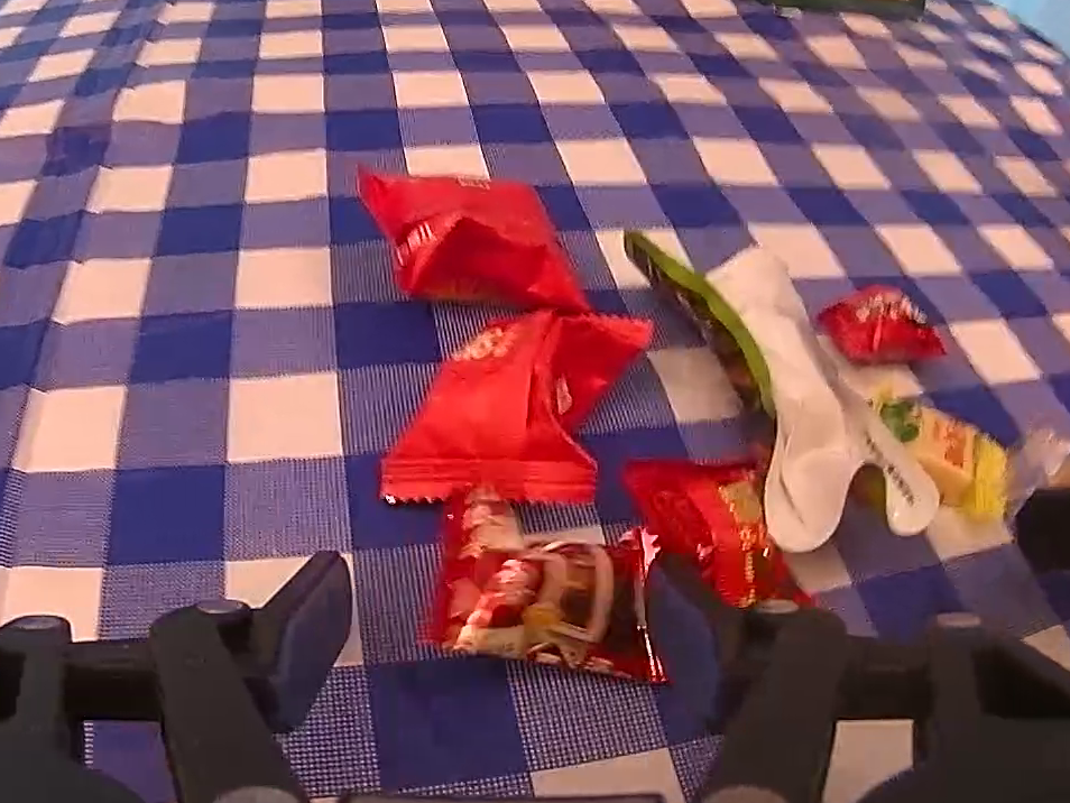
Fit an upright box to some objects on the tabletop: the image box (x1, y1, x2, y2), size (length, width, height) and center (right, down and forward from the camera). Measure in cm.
- red candy wrapper: [380, 311, 652, 504], [5.6, 4.6, 2.8], [-0.3, 0.0, 19.8] cm

